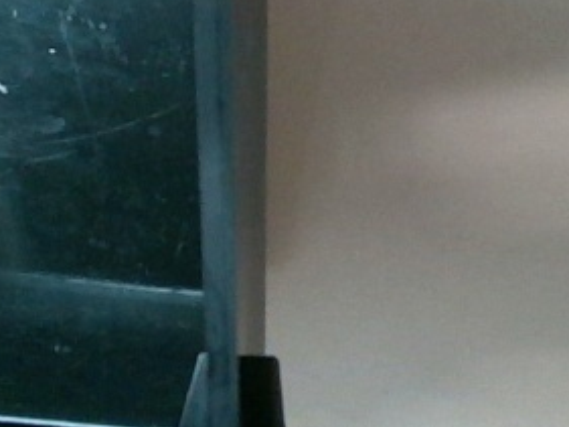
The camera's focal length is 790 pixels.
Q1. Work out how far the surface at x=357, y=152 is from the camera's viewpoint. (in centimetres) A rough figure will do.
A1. approx. 23 centimetres

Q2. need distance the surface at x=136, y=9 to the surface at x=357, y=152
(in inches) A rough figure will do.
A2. approx. 3 inches

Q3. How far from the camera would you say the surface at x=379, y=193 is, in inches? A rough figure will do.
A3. approx. 9 inches

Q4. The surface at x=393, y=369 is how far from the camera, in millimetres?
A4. approx. 256 millimetres

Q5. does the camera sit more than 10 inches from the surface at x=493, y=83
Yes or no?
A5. no

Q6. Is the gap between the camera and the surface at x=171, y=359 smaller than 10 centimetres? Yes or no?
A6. no

